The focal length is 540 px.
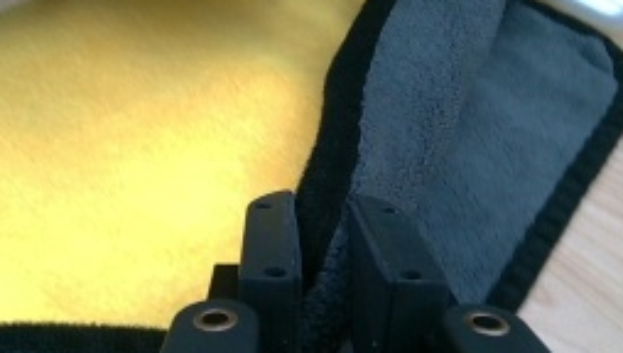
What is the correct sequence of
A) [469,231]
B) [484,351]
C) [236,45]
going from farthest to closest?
[236,45], [469,231], [484,351]

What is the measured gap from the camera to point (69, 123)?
172 mm

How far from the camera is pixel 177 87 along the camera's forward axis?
19.1cm

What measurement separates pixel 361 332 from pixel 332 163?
0.052 metres

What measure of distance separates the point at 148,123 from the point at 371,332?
123 mm

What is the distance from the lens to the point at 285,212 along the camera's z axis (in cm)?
9.9

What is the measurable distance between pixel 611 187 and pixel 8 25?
227 millimetres

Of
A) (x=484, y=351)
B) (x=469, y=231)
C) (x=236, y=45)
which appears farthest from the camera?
(x=236, y=45)

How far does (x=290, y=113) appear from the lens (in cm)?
18.8

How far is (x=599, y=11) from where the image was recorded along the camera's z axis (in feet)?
0.809

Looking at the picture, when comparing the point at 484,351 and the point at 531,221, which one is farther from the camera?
the point at 531,221

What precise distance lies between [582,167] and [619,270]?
0.134 ft

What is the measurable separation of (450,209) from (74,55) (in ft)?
0.468

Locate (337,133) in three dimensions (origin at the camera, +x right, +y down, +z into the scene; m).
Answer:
(0.006, -0.011, 0.140)

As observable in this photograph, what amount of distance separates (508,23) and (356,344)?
0.199m

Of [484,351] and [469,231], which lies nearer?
[484,351]

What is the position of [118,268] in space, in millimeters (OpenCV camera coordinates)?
(-51, 24, 137)

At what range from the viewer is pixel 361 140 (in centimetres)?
13.1

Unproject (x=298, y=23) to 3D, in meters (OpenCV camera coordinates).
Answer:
(-0.006, -0.062, 0.224)

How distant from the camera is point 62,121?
0.172m

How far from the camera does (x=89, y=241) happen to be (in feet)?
0.480

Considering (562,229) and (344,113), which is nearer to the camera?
(344,113)

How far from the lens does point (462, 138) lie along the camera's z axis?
196mm
